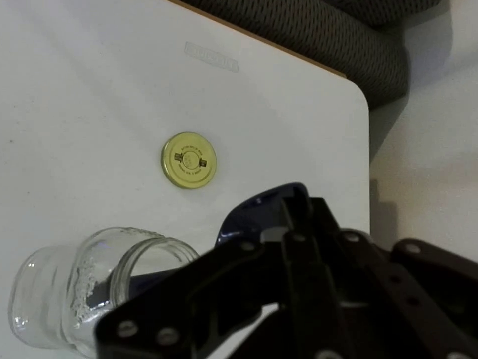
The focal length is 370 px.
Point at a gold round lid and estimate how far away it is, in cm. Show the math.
Pixel: (188, 157)
Endpoints: (189, 131), (189, 188)
Size in pixels = 188 - 131 = 57 px
Actual size: about 6.6 cm
Depth = focal length * actual size / size in pixels = 370 * 6.6 / 57 = 42.8 cm
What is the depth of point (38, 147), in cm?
34.0
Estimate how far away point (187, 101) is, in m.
0.433
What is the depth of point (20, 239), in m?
0.322
